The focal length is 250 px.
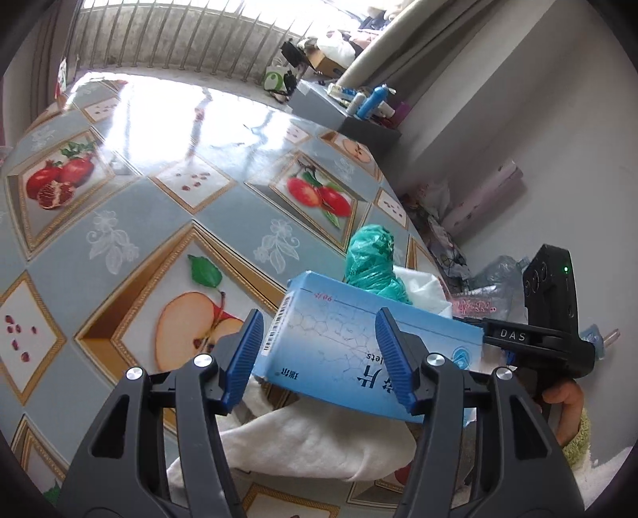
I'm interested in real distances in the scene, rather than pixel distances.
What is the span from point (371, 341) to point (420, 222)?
135.1 centimetres

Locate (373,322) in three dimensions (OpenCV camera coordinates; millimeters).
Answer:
(30, 40, 135)

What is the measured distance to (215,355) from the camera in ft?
0.268

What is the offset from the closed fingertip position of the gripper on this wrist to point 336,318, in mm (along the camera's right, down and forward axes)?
(9, 1, 4)

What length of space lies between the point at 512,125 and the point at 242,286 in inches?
77.79

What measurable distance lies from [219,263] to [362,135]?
1073mm

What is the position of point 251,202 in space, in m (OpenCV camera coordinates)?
(-0.067, -0.049, 0.225)

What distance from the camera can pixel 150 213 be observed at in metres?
0.160

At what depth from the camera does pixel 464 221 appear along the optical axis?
1.443 m

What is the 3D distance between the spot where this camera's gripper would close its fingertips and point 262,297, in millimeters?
62

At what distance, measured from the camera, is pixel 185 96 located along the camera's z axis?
280mm

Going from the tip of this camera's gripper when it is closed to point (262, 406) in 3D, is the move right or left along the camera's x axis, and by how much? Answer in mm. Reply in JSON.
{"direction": "left", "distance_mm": 33}

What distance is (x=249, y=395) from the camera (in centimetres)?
12.2

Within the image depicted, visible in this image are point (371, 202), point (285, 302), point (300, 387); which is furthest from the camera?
point (371, 202)

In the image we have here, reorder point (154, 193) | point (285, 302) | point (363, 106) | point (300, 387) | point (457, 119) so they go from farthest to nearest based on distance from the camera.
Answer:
point (457, 119)
point (363, 106)
point (154, 193)
point (285, 302)
point (300, 387)

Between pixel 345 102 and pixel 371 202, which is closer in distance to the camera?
pixel 371 202

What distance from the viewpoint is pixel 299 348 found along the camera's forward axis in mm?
122

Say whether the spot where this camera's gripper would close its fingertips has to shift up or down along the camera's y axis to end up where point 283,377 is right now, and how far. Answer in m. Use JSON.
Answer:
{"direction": "down", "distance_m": 0.029}

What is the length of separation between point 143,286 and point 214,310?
5.3cm

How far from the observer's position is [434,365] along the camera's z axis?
0.068 m

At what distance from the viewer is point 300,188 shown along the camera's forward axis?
277 mm

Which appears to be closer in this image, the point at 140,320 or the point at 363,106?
the point at 140,320

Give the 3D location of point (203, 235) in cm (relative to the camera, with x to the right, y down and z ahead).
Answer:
(-9.3, -1.5, 17.7)

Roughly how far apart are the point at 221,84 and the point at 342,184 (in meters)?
1.825

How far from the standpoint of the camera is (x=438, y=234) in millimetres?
1380

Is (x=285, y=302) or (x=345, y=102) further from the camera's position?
(x=345, y=102)

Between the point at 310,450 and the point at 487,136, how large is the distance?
1.876 metres
